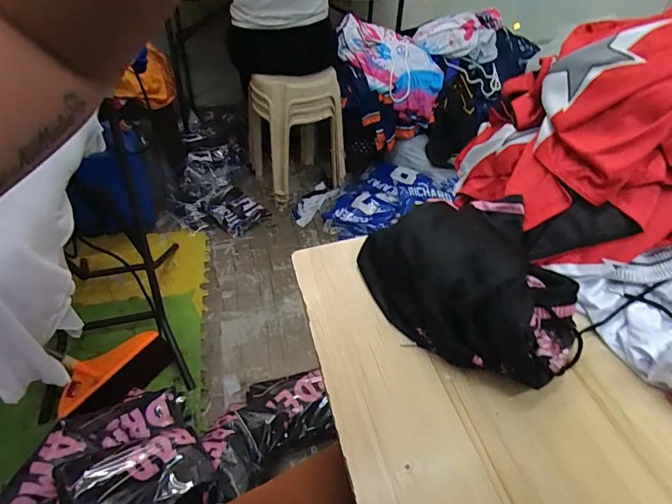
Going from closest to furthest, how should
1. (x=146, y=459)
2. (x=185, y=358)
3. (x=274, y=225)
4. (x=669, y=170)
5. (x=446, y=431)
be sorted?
(x=446, y=431) → (x=669, y=170) → (x=146, y=459) → (x=185, y=358) → (x=274, y=225)

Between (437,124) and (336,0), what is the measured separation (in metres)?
0.650

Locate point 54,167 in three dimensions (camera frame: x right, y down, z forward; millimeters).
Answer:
(-461, -139, 688)

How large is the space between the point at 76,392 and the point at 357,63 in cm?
145.0

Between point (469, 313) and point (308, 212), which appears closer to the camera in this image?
point (469, 313)

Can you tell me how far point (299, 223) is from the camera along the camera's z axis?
1.770 metres

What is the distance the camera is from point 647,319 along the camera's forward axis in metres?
0.512

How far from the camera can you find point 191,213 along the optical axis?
1.736 metres

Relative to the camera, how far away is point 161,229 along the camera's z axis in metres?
1.658

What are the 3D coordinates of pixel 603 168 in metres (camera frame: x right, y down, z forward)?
(0.326, -0.101, 0.512)

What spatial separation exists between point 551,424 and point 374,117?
146.5 centimetres

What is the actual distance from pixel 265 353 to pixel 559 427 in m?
0.941

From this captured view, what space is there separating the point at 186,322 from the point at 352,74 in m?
1.150

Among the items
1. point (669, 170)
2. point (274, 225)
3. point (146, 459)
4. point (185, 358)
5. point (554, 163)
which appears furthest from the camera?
point (274, 225)

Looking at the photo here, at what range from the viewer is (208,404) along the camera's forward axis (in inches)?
44.68

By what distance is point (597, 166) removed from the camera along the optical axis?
0.521 meters

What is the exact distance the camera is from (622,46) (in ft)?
1.774

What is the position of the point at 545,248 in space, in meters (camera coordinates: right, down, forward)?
(0.282, -0.005, 0.565)

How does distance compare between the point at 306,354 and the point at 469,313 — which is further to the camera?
the point at 306,354

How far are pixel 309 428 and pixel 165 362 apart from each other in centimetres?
51.3

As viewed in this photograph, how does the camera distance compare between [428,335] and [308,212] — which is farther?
[308,212]

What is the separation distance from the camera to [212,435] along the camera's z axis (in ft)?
3.170

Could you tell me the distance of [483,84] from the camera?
5.764 ft
